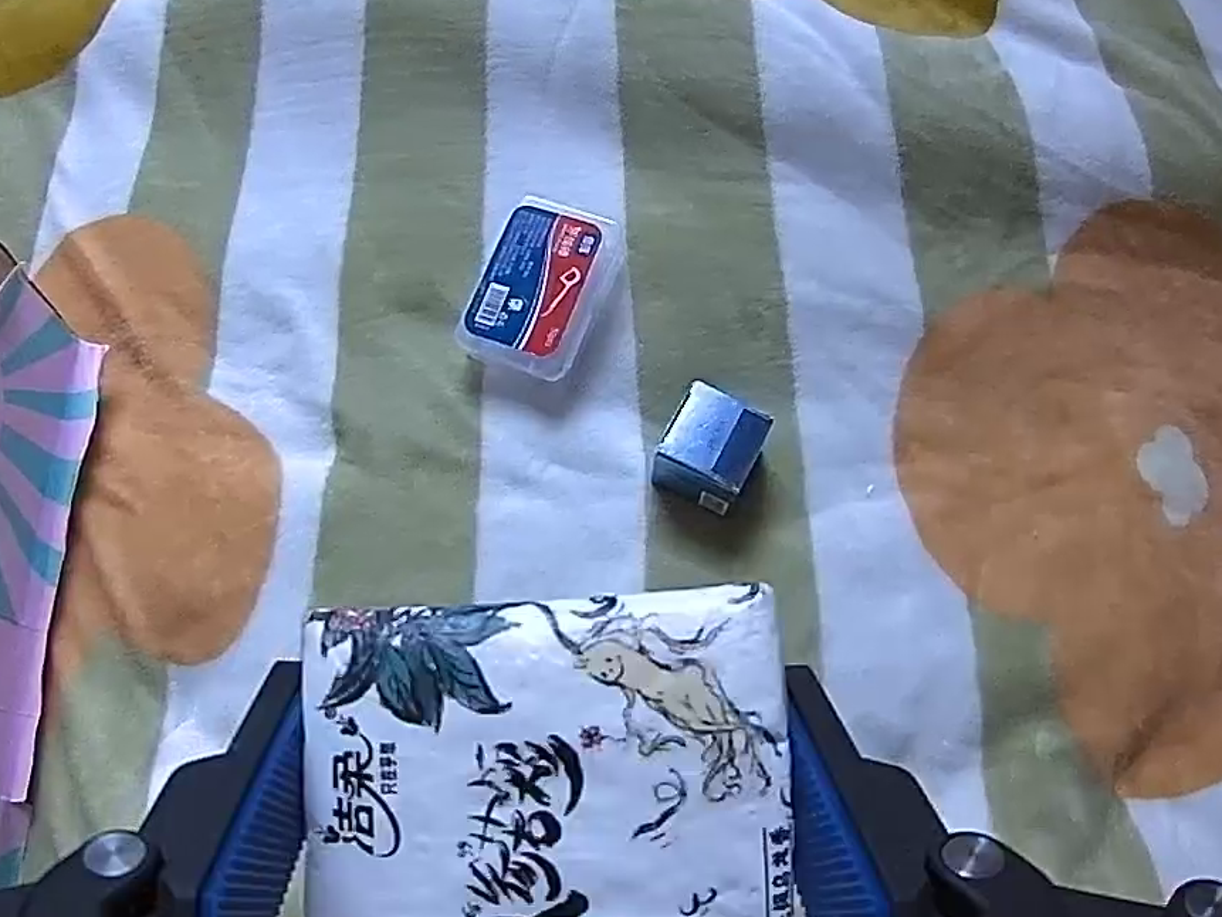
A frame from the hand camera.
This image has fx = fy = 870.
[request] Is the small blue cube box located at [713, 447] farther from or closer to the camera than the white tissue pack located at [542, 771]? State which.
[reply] Farther.
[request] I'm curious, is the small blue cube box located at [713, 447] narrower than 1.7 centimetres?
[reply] No.
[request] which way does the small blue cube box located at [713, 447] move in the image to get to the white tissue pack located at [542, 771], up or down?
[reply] Down.
